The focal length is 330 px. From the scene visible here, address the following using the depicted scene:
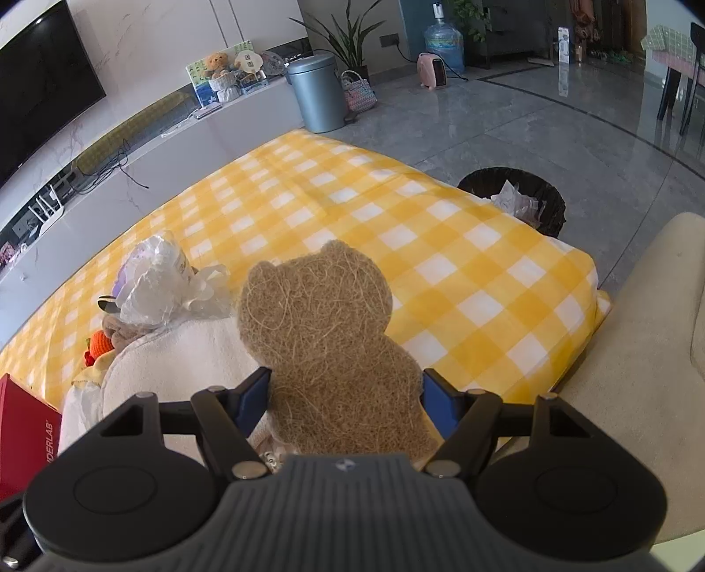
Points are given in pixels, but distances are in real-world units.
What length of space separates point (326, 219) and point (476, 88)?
1801 mm

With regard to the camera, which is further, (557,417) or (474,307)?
(474,307)

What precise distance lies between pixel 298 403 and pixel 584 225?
98.3 centimetres

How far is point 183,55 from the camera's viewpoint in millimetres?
1150

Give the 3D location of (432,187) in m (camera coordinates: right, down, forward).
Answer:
(0.095, -0.121, 0.346)

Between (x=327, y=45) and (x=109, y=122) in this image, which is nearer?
(x=109, y=122)

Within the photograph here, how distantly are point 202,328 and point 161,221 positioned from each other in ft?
1.07

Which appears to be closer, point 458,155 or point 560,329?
point 560,329

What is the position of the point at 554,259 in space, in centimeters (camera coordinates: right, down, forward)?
(18.3, -3.2, 24.8)

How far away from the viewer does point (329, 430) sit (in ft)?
0.41

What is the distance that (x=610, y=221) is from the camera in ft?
2.45

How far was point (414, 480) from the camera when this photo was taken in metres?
0.06

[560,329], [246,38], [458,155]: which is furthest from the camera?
[246,38]

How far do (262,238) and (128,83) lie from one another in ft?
5.06

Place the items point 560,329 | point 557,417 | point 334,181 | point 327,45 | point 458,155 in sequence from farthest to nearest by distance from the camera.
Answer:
point 327,45
point 458,155
point 334,181
point 560,329
point 557,417

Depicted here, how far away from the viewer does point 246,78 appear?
1.33m

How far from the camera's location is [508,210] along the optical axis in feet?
1.97

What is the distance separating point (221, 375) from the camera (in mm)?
207

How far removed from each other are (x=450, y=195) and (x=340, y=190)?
0.13m

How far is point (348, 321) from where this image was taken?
0.13 metres

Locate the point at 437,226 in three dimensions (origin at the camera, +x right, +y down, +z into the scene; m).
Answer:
(0.086, -0.067, 0.303)

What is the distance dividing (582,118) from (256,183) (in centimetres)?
168.3

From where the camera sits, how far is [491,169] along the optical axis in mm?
619
